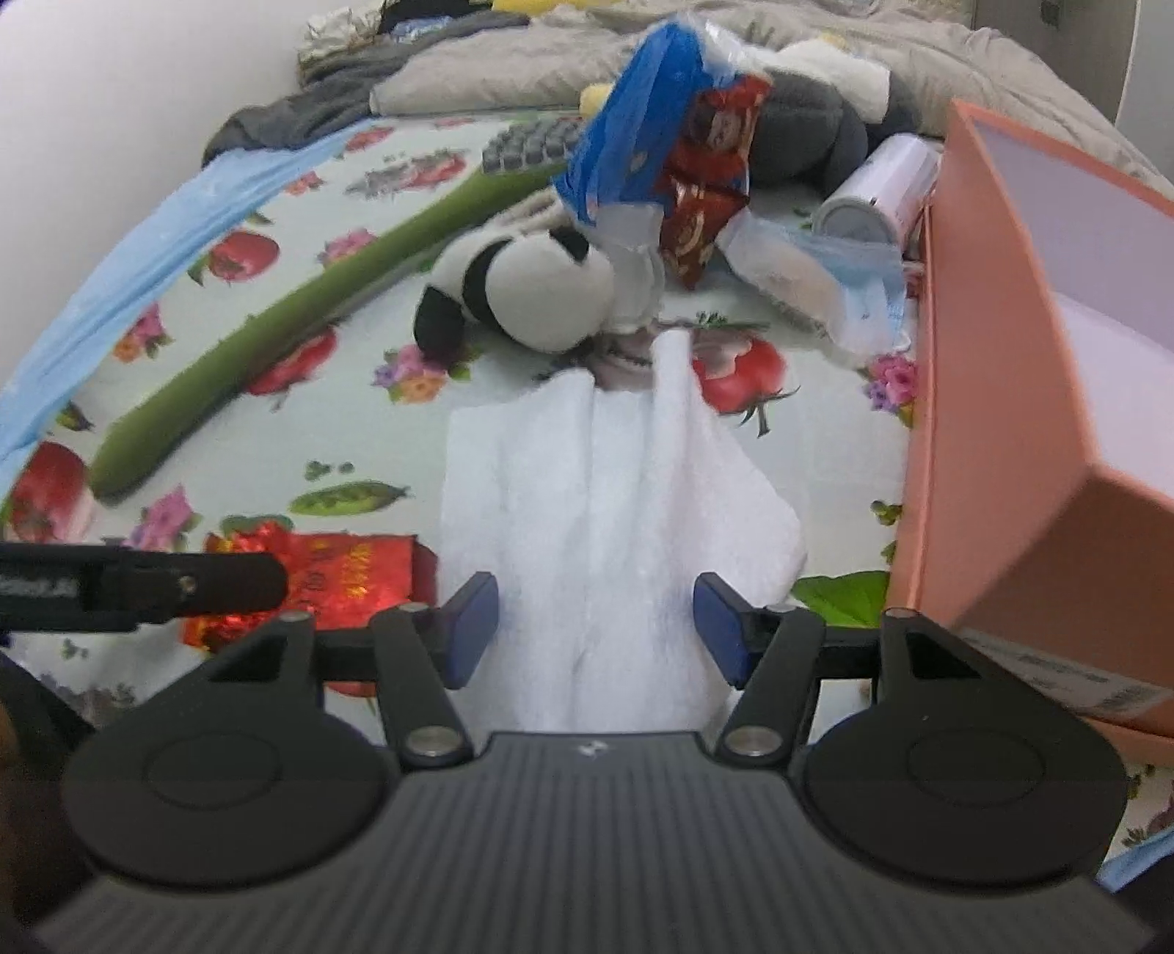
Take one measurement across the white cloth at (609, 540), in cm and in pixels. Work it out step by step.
Actual size ≈ 13.2 cm
Edges: (441, 561), (796, 517)
Size in pixels = √((796 − 441)² + (561 − 517)²) = 358 px
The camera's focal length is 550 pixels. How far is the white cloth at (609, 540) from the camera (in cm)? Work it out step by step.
Depth = focal length × actual size ÷ size in pixels = 550 × 13.2 ÷ 358 = 20.3 cm
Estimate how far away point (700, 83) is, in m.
0.245
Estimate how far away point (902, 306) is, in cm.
27.4
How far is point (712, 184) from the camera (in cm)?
26.9
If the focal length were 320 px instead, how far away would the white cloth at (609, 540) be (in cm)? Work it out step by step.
Depth = focal length × actual size ÷ size in pixels = 320 × 13.2 ÷ 358 = 11.8 cm
